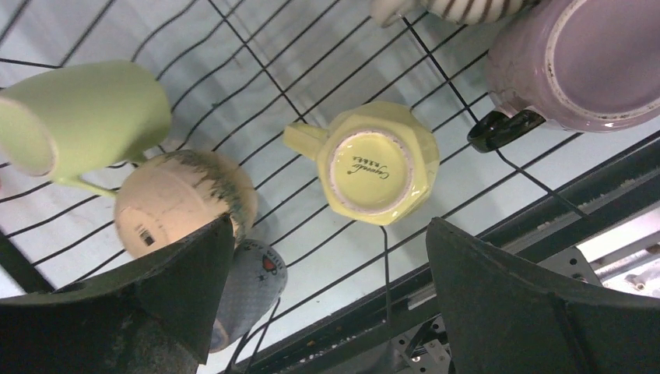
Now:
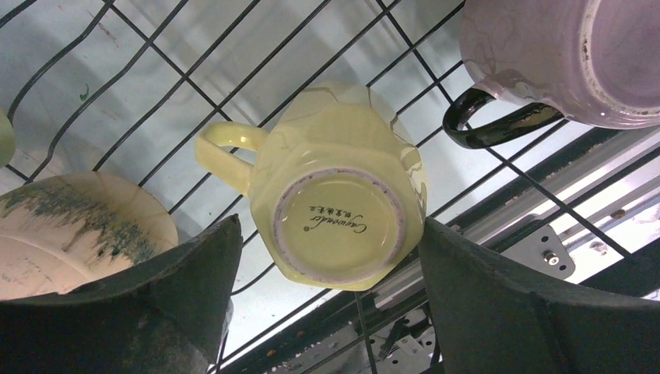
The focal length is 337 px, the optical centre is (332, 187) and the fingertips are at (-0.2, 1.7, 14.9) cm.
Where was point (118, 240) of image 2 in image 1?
[223, 190]
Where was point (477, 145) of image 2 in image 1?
[491, 148]
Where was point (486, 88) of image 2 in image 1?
[503, 110]
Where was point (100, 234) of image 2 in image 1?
[214, 183]
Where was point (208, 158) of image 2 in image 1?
[292, 137]
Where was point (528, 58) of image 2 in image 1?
[519, 81]
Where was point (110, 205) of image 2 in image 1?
[222, 169]
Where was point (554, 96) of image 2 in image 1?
[537, 105]
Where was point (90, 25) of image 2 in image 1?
[229, 58]
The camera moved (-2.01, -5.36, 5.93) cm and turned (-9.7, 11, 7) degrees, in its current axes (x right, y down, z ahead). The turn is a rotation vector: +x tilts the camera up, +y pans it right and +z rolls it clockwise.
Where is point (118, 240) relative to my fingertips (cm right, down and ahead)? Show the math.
In image 1: (223, 190)
Lens distortion: small
Corrected for the turn = (223, 190) rotated by (9.7, -11, -7) degrees = (142, 149)
Parallax in y = 149 − 240 = -91 px
Pixels from centre = 149 − 187 = -38 px
Depth = (focal length × move down − pixels from centre × move ahead) / parallax = (337 × (-5.36) − (-38) × 5.93) / (-91) = (-1806.32 − (-225.34)) / (-91) = -1580.98 / (-91) = 17.4 cm
Right of the camera ≈ -11.2 cm
Down from the camera ≈ 2.8 cm
Offset = (right, down, depth) − fingertips = (-11.2, 2.8, 17.4) − (-0.2, 1.7, 14.9) = (-11.0, 1.1, 2.5) cm
Between the fingers? no
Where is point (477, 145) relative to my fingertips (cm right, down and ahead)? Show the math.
In image 1: (491, 148)
Lens distortion: small
Corrected for the turn = (491, 148) rotated by (9.7, -11, -7) degrees = (413, 78)
Parallax in y = 78 − 145 = -67 px
Pixels from centre = 78 − 187 = -109 px
Depth = (focal length × move down − pixels from centre × move ahead) / parallax = (337 × (-5.36) − (-109) × 5.93) / (-67) = (-1806.32 − (-646.37)) / (-67) = -1159.95 / (-67) = 17.3 cm
Right of the camera = (x − centre x) × depth / focal length = (477 − 332) × 17.3 / 337 = 7.4 cm
Down from the camera = (y − centre y) × depth / focal length = (145 − 187) × 17.3 / 337 = -2.2 cm
Offset = (right, down, depth) − fingertips = (7.4, -2.2, 17.3) − (-0.2, 1.7, 14.9) = (7.6, -3.9, 2.4) cm
Between the fingers? no
